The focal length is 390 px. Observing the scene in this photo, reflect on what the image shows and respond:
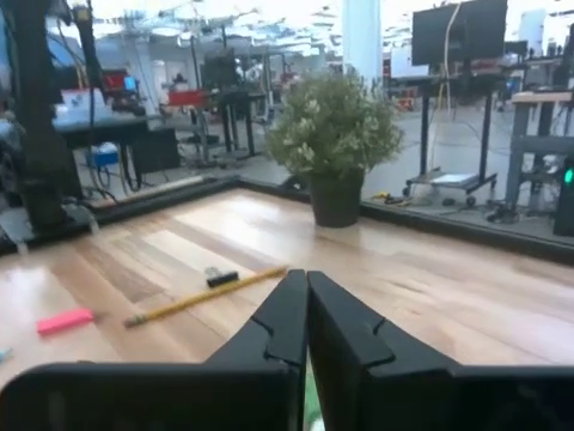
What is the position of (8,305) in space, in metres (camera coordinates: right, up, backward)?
(-0.312, -0.101, -0.418)

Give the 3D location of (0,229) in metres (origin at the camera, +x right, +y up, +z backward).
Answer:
(-0.482, -0.023, -0.627)

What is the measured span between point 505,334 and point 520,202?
10.263ft

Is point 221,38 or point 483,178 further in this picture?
point 221,38

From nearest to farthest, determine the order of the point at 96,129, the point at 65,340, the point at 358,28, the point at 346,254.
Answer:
the point at 65,340 < the point at 346,254 < the point at 96,129 < the point at 358,28

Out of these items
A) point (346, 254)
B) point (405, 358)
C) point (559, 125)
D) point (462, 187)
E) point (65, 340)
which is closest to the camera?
point (405, 358)

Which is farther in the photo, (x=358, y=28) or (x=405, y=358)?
(x=358, y=28)

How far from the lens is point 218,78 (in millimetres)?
4782

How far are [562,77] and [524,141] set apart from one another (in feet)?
1.51

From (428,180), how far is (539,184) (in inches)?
31.95

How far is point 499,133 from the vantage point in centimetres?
346.3

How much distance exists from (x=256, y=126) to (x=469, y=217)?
3.19 meters

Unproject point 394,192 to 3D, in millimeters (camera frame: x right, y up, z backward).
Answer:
(951, 207, -3519)

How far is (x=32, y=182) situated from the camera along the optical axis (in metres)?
0.57

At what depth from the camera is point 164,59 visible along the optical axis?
4669mm

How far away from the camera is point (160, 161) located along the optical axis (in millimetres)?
5185

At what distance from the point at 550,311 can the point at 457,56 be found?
124.12 inches

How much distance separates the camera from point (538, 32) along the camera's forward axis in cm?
304.3

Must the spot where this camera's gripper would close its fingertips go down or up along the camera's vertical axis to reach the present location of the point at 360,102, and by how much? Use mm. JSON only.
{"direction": "up", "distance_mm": 161}

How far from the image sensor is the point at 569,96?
2.42 meters

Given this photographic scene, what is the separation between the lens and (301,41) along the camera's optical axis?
4794 mm

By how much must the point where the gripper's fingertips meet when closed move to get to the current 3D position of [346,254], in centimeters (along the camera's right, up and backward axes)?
(6.8, -2.9, -37.9)

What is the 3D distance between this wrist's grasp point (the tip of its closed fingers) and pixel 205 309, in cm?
30.4

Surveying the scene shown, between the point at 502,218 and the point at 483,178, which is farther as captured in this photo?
the point at 483,178

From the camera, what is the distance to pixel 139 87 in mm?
4702

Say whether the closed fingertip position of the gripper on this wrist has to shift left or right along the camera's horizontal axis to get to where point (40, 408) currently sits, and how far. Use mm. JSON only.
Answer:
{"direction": "left", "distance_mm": 29}

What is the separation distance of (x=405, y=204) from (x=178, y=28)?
3403 millimetres
